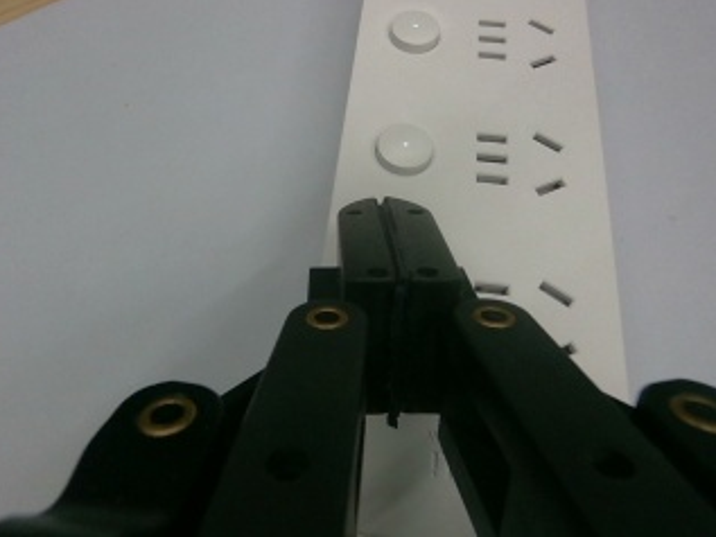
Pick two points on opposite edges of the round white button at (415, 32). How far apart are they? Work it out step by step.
Actual size ≈ 1.4 cm
Endpoints: (391, 32), (439, 32)
Apparent size = 439 - 391 = 48 px
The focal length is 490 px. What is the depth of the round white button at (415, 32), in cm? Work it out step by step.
Depth = focal length × actual size / apparent size = 490 × 1.4 / 48 = 14.3 cm
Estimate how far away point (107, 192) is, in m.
0.159
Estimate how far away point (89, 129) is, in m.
0.170
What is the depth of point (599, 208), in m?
0.118
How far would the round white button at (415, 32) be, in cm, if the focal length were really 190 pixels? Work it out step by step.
Depth = focal length × actual size / apparent size = 190 × 1.4 / 48 = 5.5 cm
